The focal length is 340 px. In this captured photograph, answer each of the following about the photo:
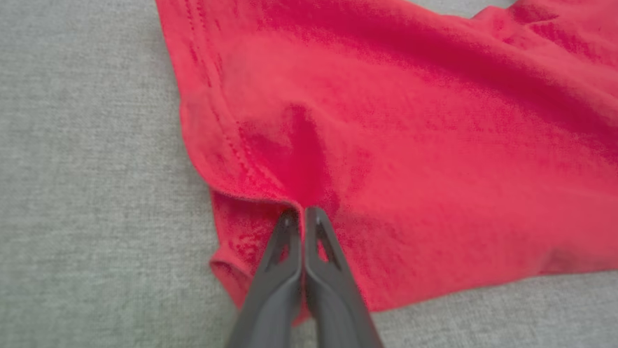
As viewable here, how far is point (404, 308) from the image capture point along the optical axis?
0.112 metres

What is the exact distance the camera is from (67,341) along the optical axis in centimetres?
8.7

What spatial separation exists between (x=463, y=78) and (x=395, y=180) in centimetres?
6.6

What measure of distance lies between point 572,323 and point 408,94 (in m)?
0.109

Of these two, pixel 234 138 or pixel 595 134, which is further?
pixel 595 134

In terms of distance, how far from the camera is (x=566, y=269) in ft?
0.429

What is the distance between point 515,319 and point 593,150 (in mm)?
90

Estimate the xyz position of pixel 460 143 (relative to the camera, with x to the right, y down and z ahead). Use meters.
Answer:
(0.063, -0.012, 0.143)

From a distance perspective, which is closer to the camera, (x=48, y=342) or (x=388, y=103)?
(x=48, y=342)

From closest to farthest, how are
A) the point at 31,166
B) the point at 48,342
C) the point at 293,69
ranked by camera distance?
the point at 48,342 < the point at 31,166 < the point at 293,69

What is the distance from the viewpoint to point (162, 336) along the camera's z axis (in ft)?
0.302

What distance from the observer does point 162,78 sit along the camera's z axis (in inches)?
5.74

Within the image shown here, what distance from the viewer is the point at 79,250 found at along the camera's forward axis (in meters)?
0.100

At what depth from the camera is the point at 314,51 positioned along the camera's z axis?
0.495ft

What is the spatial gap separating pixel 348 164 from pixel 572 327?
0.103 metres

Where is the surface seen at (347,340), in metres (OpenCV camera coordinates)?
(0.007, 0.031, 0.062)

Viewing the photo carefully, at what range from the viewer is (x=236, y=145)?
117 mm

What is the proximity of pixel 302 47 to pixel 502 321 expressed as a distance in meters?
0.132

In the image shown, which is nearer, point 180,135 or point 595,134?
point 180,135

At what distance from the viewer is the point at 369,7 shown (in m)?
0.150

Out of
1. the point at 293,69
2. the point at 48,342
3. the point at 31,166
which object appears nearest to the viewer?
the point at 48,342

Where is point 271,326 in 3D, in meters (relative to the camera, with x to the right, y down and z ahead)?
(-0.007, 0.029, 0.065)

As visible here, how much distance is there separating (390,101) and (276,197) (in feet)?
0.223
